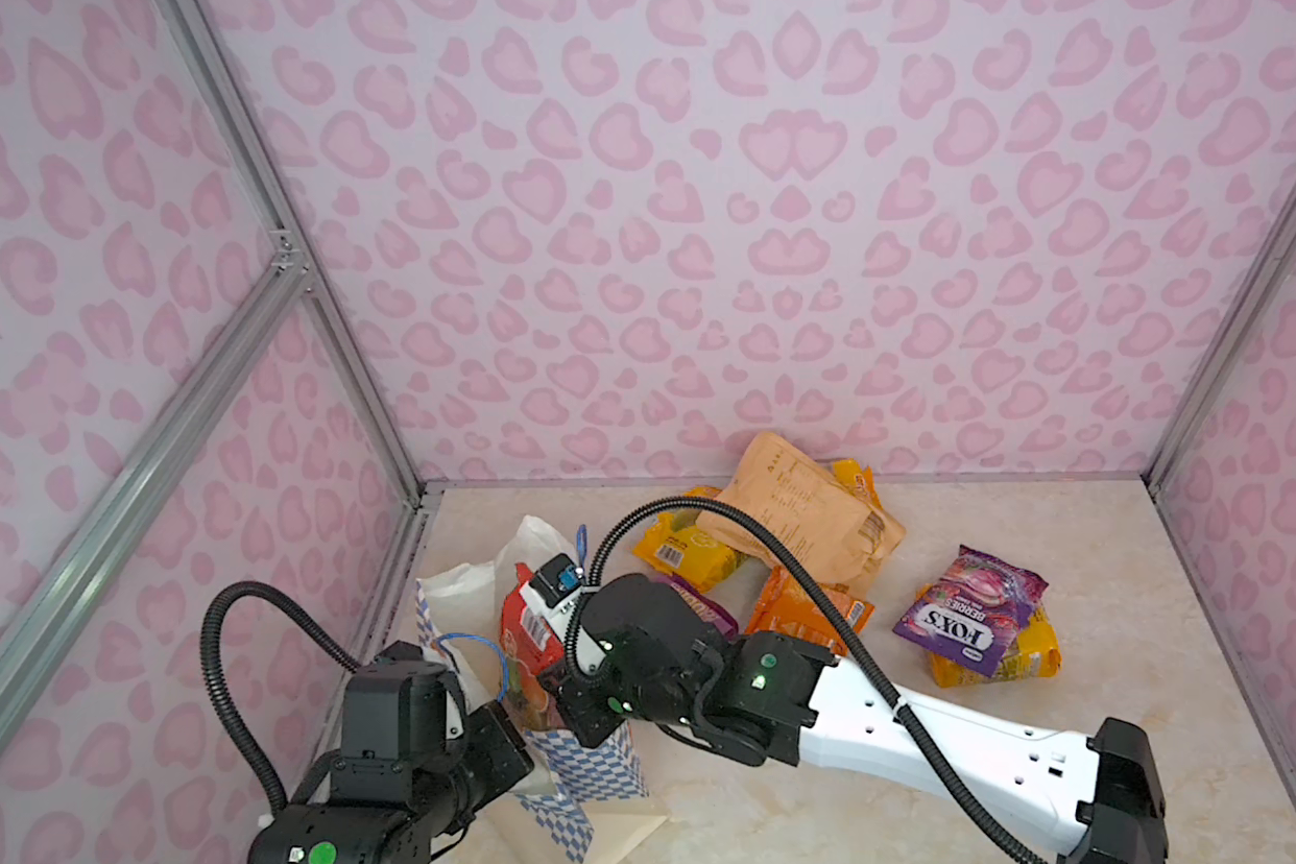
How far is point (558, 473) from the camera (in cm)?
125.0
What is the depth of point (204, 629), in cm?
47.0
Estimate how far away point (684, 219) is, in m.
0.95
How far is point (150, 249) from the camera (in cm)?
74.1
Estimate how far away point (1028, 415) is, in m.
1.18
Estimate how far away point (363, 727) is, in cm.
49.0
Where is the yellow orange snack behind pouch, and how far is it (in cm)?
(848, 466), 119.8 cm
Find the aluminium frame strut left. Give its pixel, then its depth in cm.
(240, 341), 81.8 cm
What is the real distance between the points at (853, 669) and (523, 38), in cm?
73.7
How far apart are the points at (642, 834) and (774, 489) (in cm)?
47.3
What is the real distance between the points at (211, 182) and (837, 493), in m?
0.79
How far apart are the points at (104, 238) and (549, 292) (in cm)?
45.3
